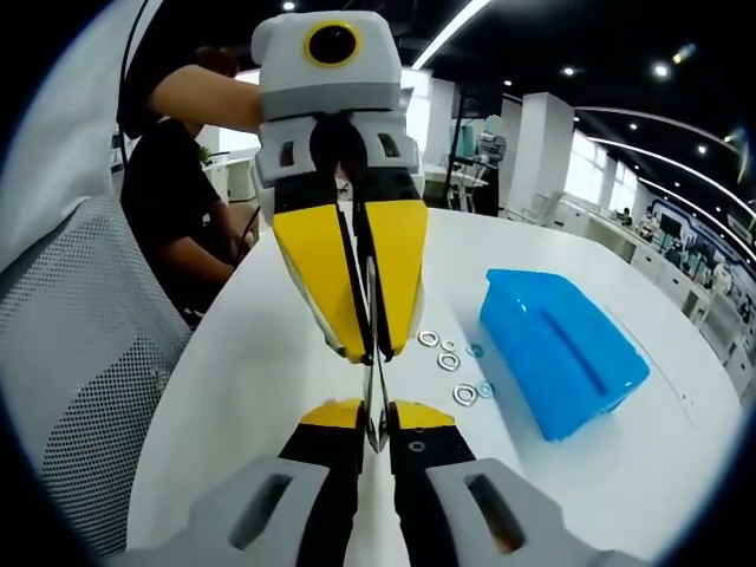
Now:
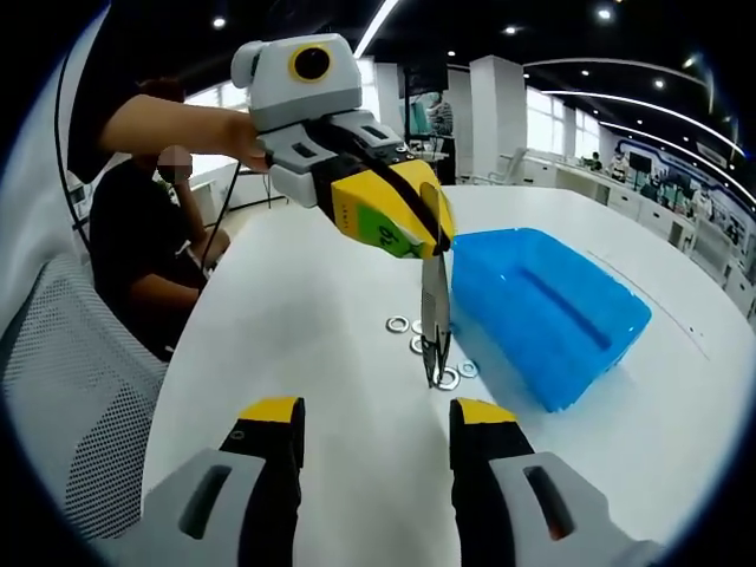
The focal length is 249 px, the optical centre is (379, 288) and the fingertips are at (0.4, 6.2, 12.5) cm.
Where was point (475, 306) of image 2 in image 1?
[499, 335]
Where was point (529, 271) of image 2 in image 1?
[549, 313]
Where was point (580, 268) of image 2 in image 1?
[594, 320]
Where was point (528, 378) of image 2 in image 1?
[533, 407]
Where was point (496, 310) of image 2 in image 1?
[516, 342]
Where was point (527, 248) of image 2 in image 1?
[551, 292]
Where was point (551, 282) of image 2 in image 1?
[566, 328]
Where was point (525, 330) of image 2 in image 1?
[540, 365]
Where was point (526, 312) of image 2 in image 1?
[540, 349]
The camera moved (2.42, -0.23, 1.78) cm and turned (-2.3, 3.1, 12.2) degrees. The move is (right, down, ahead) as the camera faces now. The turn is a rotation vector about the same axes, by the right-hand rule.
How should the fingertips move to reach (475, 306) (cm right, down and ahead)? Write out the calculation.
Same point in image 1: (499, 335)
Lens distortion: too large to triangulate
Estimated depth ≈ 19.8 cm
Right of the camera ≈ 8.0 cm
Down from the camera ≈ 1.5 cm
From the fingertips = (right, down, depth) - fingertips = (8.0, 1.5, 19.8) - (0.4, 6.2, 12.5) = (7.6, -4.7, 7.3) cm
Between the fingers? no
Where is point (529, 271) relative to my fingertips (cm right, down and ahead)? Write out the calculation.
Same point in image 1: (549, 313)
Lens distortion: too large to triangulate
Estimated depth ≈ 24.6 cm
Right of the camera ≈ 17.0 cm
Down from the camera ≈ -1.9 cm
From the fingertips = (right, down, depth) - fingertips = (17.0, -1.9, 24.6) - (0.4, 6.2, 12.5) = (16.6, -8.1, 12.1) cm
Between the fingers? no
